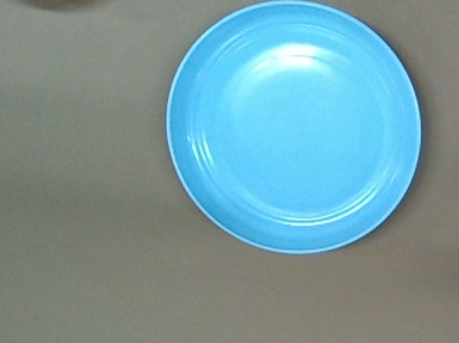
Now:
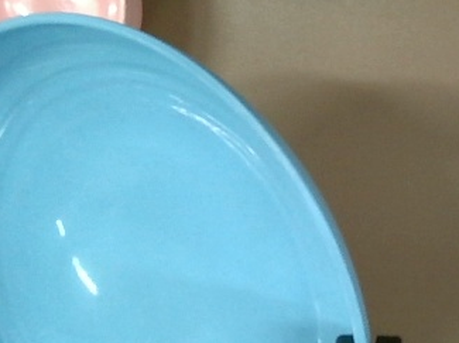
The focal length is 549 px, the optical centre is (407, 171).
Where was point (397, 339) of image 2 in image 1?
on the gripper
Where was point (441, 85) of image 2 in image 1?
out of view
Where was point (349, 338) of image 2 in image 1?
on the gripper
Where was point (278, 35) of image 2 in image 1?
out of view
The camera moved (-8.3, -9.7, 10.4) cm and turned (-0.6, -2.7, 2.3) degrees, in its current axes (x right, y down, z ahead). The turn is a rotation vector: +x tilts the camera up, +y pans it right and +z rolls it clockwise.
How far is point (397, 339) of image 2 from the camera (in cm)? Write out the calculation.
In image 1: it moves with the camera, so can't triangulate
Depth ≈ 15.7 cm
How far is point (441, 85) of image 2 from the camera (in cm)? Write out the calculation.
In image 1: out of view, so can't triangulate
Depth ≈ 32.5 cm
